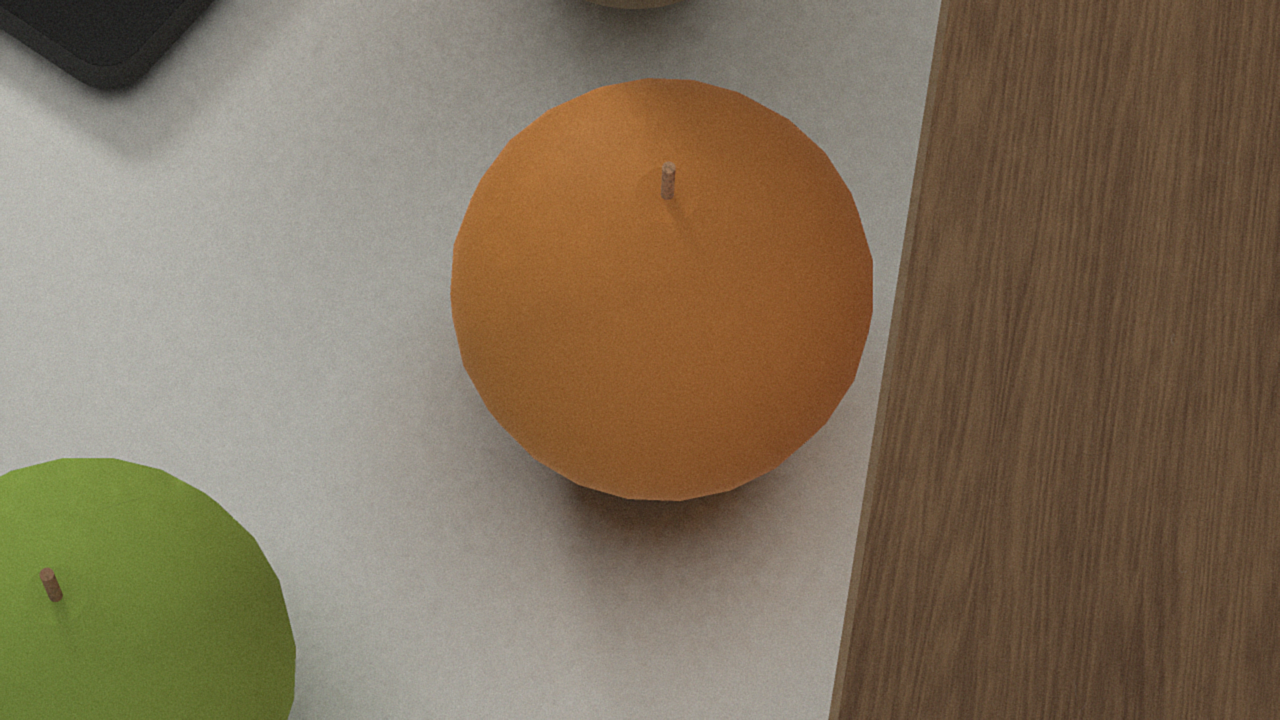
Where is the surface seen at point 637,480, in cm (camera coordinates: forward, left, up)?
(57.5, 0.0, -2.3)

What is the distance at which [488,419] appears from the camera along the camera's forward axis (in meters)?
0.623

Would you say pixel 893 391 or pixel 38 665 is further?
pixel 893 391

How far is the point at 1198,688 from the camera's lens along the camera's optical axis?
1.427 meters

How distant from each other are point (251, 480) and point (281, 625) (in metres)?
0.069

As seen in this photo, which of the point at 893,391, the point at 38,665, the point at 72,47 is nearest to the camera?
the point at 38,665

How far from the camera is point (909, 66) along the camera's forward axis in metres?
0.663

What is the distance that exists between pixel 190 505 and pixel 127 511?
14 millimetres

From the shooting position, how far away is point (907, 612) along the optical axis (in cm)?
144.1

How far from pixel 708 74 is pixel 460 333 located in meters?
0.111

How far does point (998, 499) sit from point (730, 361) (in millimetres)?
928

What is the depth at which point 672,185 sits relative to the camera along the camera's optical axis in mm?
553

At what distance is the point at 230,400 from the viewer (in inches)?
24.55

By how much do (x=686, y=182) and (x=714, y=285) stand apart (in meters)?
0.021

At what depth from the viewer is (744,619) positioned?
0.604 m

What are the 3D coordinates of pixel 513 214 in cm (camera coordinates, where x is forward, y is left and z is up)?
(56.7, 2.4, 2.8)

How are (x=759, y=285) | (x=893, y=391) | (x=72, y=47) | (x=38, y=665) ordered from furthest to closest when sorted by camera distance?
(x=893, y=391) → (x=72, y=47) → (x=759, y=285) → (x=38, y=665)

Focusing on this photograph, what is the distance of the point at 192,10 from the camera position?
2.161ft

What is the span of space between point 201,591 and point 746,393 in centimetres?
10.8

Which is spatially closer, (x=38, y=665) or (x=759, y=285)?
(x=38, y=665)

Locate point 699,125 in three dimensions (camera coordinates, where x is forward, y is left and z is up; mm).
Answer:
(568, -11, 45)

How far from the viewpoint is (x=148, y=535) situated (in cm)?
53.6
